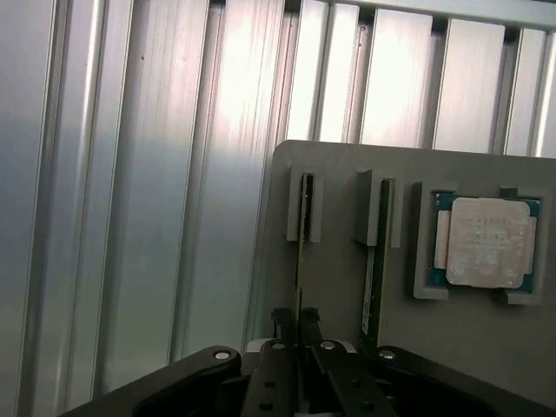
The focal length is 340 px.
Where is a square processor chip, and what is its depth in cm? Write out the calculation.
Pixel: (486, 242)
Opposite edges: (485, 287), (492, 198)
Apparent size = sqrt((492 - 485)**2 + (287 - 198)**2) = 89 px
Real size ~ 4.3 cm
Depth = focal length * real size / apparent size = 340 * 4.3 / 89 = 16.4 cm
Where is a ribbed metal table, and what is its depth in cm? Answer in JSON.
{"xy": [130, 217], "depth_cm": 18.1}
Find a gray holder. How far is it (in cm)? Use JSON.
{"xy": [338, 161], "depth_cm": 17.5}
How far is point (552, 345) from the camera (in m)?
0.18
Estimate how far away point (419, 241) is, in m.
0.17
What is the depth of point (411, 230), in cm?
17.3
